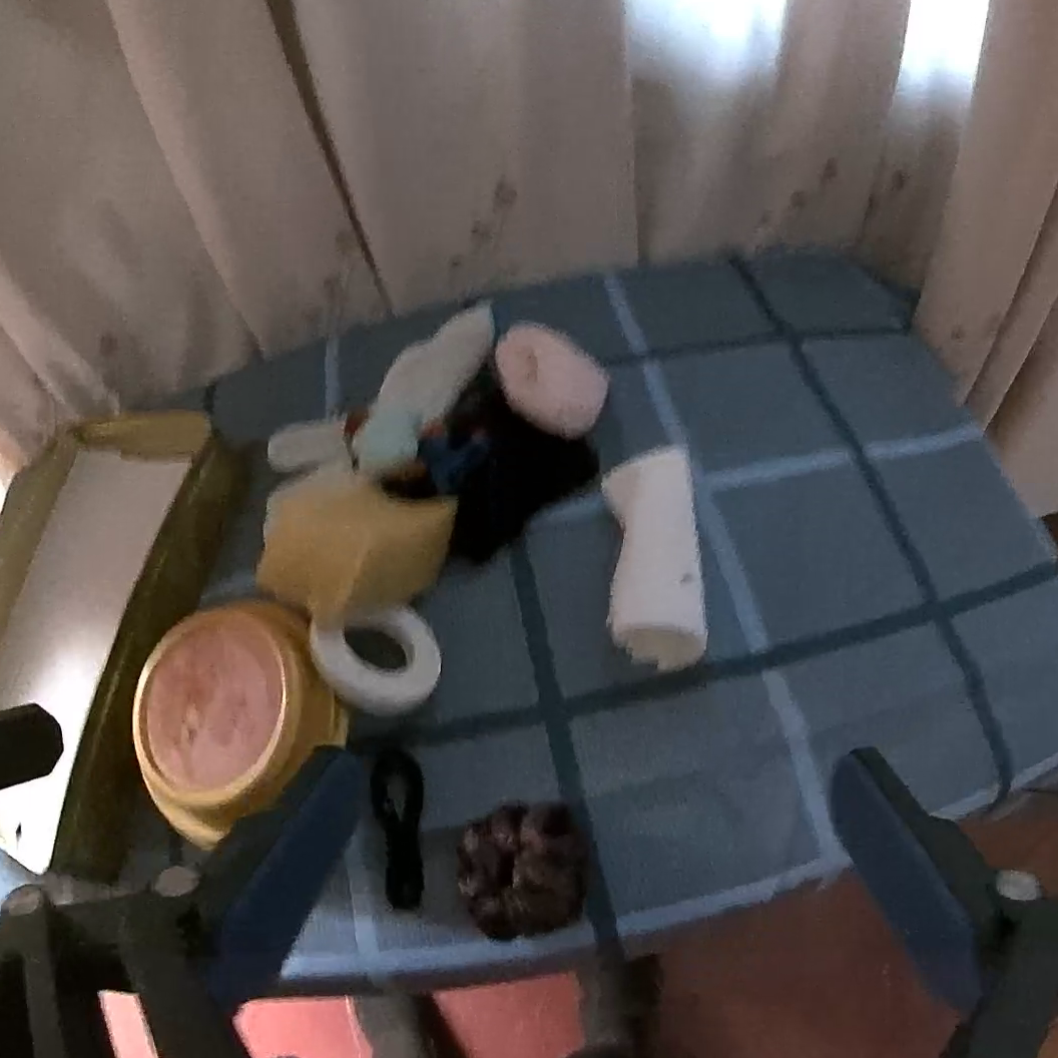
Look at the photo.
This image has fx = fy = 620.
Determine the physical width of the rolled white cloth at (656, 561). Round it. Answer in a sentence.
I'd put it at 4 centimeters.
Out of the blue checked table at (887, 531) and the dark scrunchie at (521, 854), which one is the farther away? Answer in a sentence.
My answer is the blue checked table.
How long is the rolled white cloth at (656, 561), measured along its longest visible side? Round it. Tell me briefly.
11 centimeters, roughly.
